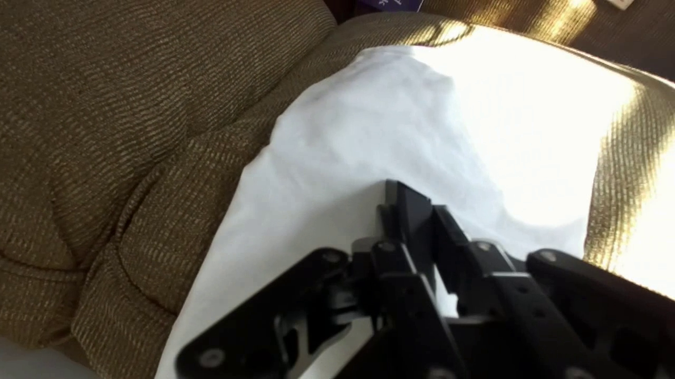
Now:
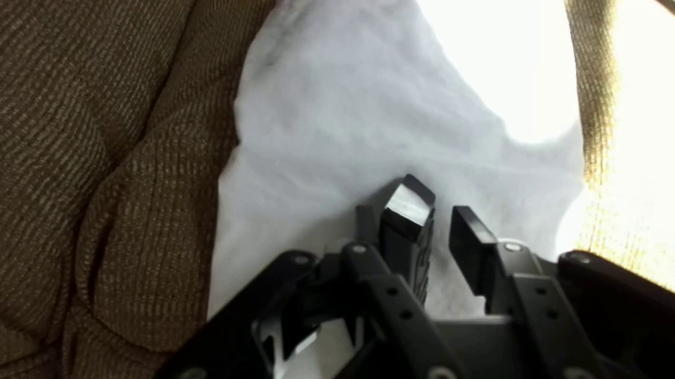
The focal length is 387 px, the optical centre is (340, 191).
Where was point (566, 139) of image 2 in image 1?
[566, 229]
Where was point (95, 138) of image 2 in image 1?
[181, 129]
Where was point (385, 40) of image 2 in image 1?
[416, 102]
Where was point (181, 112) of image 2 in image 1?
[243, 121]
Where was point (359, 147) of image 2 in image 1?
[360, 173]
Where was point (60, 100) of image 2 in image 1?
[169, 95]
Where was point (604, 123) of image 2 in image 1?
[621, 229]
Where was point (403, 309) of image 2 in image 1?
on the gripper
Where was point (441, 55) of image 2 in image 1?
[464, 125]
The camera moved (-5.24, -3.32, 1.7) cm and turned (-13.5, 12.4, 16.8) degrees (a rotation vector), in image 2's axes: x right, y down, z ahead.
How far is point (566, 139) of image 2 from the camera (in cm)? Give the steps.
In image 1: (566, 229)
Lens distortion: small
Corrected for the turn = (566, 229) rotated by (13.5, -12.4, -16.8) degrees = (458, 88)
Parallax in x = 458 − 566 = -108 px
Pixels from centre = 458 − 340 = 118 px
Depth = (focal length × move right − pixels from centre × move ahead) / parallax = (387 × (-5.24) − 118 × 1.7) / (-108) = (-2027.88 − 200.6) / (-108) = -2228.48 / (-108) = 20.6 cm
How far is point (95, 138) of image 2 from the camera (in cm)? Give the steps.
In image 1: (181, 129)
Lens distortion: small
Corrected for the turn = (181, 129) rotated by (13.5, -12.4, -16.8) degrees = (30, 90)
Parallax in x = 30 − 95 = -65 px
Pixels from centre = 30 − 340 = -310 px
Depth = (focal length × move right − pixels from centre × move ahead) / parallax = (387 × (-5.24) − (-310) × 1.7) / (-65) = (-2027.88 − (-527)) / (-65) = -1500.88 / (-65) = 23.1 cm
